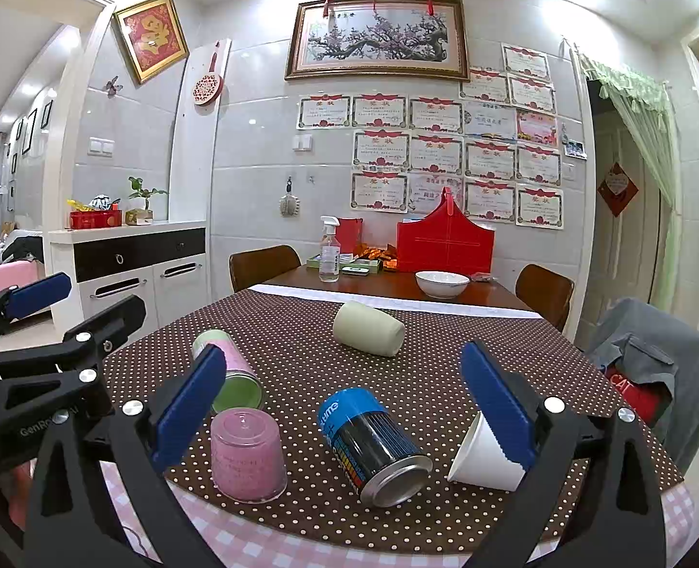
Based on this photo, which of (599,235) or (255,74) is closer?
(255,74)

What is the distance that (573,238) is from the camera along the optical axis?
3.999 feet

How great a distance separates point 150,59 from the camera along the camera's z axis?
1.081m

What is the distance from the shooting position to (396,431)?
0.748ft

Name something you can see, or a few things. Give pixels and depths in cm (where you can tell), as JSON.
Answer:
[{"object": "white paper cup", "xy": [483, 456], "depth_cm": 19.9}, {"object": "pink-and-green canister", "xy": [231, 373]}, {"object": "blue can", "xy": [373, 446], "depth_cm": 21.0}, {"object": "white bowl", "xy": [442, 284], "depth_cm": 82.9}, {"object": "pale green cup", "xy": [369, 328], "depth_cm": 47.9}, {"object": "pink plastic cup", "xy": [246, 454], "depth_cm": 18.8}]

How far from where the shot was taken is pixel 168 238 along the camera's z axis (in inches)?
51.08

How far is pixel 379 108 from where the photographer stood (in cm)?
128.6

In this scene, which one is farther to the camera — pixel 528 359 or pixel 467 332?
pixel 467 332

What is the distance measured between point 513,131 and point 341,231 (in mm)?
1005

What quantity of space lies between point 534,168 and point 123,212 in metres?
2.029

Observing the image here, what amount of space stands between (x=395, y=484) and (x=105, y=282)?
1.274m

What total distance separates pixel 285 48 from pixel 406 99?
78.3 centimetres

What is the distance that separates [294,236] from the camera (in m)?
1.518

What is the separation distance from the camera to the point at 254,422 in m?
0.216

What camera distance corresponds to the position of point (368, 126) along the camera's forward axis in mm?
1319

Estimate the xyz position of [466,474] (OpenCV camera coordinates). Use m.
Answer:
(0.098, 0.163, 0.201)

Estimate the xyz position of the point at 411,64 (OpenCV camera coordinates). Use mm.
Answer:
(322, -1096, 1182)
